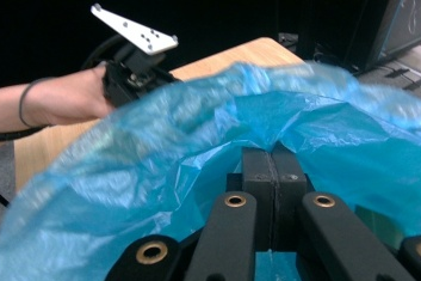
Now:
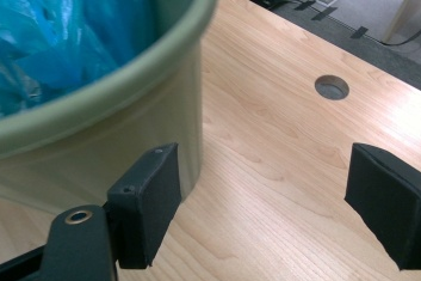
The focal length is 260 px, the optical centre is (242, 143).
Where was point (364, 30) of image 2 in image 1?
out of view
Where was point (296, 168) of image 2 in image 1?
out of view
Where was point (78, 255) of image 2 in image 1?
on the gripper
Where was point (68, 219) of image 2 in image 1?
on the gripper
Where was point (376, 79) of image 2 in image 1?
out of view
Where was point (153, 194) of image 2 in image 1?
on the gripper
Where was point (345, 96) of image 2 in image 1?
out of view
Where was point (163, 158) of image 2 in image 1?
on the gripper
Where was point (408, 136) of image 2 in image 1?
out of view
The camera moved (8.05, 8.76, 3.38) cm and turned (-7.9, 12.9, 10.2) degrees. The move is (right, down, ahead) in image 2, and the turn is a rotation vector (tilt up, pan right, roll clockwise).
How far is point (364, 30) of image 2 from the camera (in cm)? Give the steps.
In image 1: out of view, so can't triangulate
Estimated depth ≈ 153.4 cm
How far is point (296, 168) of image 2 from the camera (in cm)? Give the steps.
In image 1: out of view, so can't triangulate
Estimated depth ≈ 30.4 cm
